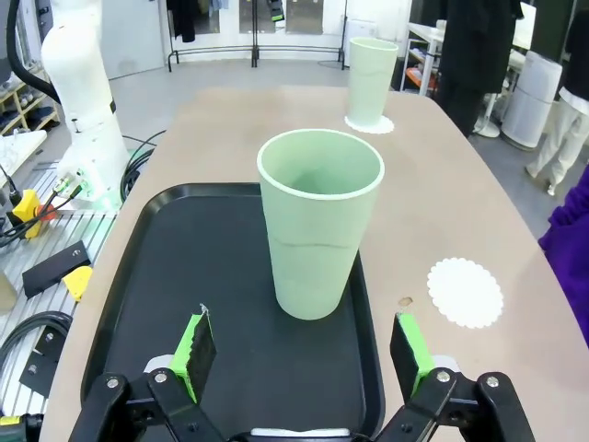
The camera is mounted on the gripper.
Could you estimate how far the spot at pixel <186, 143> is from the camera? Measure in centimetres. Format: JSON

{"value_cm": 54.3}

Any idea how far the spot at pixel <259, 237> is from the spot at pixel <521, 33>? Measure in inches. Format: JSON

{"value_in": 119.2}

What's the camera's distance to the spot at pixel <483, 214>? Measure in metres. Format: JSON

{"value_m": 0.435}

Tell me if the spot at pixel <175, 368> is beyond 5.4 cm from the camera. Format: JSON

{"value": true}

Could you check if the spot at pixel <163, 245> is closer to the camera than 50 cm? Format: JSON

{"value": true}

